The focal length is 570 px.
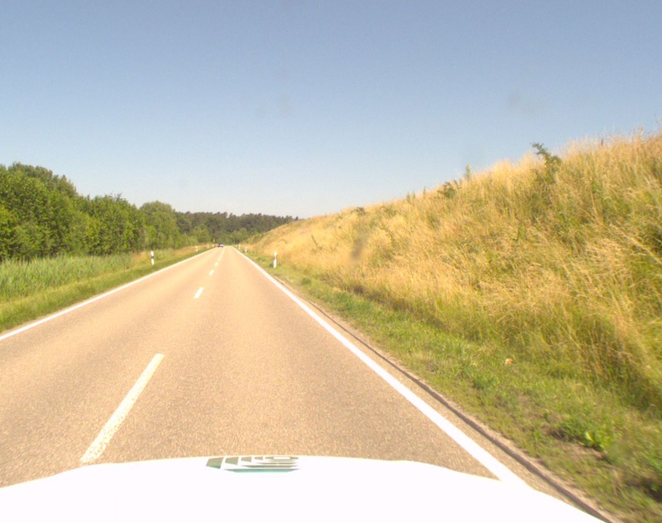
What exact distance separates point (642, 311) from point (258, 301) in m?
9.10

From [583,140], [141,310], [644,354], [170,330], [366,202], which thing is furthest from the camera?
[366,202]

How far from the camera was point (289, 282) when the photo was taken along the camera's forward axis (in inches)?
877

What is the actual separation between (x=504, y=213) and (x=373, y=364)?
10.3 m

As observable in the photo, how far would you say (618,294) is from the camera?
776 cm

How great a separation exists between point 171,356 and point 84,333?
109 inches

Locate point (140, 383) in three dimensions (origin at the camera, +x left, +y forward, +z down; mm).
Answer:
(2196, 6177, 1355)

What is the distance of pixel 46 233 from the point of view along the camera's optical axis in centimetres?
3385

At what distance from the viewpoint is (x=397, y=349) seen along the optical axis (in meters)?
8.38

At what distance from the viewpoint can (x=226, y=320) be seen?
11177 millimetres

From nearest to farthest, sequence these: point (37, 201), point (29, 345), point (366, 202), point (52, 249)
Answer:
point (29, 345), point (37, 201), point (52, 249), point (366, 202)

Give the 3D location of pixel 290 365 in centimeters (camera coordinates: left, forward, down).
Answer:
(58, 709, 127)

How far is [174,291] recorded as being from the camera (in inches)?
683

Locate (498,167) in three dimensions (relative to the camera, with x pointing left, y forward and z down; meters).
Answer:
(-6.55, 24.58, -3.83)

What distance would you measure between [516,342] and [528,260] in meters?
4.00

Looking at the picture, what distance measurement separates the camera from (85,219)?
43.9 m

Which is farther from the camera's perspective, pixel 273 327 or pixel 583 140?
pixel 583 140

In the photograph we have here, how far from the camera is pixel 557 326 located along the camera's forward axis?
26.7 ft

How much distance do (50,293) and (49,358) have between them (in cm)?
985

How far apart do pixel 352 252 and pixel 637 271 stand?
714 inches

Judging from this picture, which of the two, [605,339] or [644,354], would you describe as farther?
[605,339]

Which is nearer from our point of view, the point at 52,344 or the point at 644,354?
the point at 644,354

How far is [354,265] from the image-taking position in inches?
857
